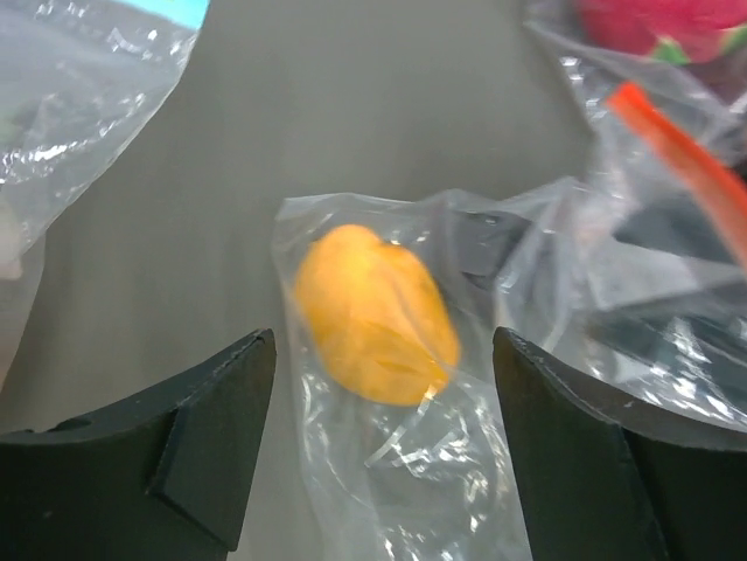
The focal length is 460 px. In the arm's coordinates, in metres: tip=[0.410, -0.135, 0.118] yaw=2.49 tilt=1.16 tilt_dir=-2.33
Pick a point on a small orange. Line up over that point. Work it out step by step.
Small orange: at (369, 300)
Going straight down, the gripper lands at: (353, 359)
Gap right in the picture ~ 0.005 m
Gap up in the picture ~ 0.024 m
Picture right, in the arm's axes = (cos(yaw), sin(yaw)) = (cos(2.49), sin(2.49)) = (-0.795, 0.606)
Picture up, in the arm's axes = (-sin(yaw), cos(yaw)) = (-0.606, -0.795)
Move = gap right * picture right + gap up * picture up = 0.005 * (-0.795, 0.606) + 0.024 * (-0.606, -0.795) = (-0.019, -0.016) m
Target = tip + move = (0.410, -0.135) + (-0.019, -0.016) = (0.391, -0.151) m
Length of the move = sqrt((-0.019)**2 + (-0.016)**2) = 0.025 m
Already lined up (within 0.02 m)? 0.025 >= 0.02, so no
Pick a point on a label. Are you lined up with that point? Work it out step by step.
Label: at (188, 20)
Going straight down, the gripper lands at: (353, 359)
Gap right in the picture ~ -0.070 m
Gap up in the picture ~ 0.105 m
Picture right, in the arm's axes = (cos(yaw), sin(yaw)) = (cos(2.49), sin(2.49)) = (-0.795, 0.606)
Picture up, in the arm's axes = (-sin(yaw), cos(yaw)) = (-0.606, -0.795)
Move = gap right * picture right + gap up * picture up = -0.070 * (-0.795, 0.606) + 0.105 * (-0.606, -0.795) = (-0.008, -0.126) m
Target = tip + move = (0.410, -0.135) + (-0.008, -0.126) = (0.402, -0.261) m
Length of the move = sqrt((-0.008)**2 + (-0.126)**2) = 0.126 m
Lined up (within 0.02 m)? 0.126 >= 0.02, so no
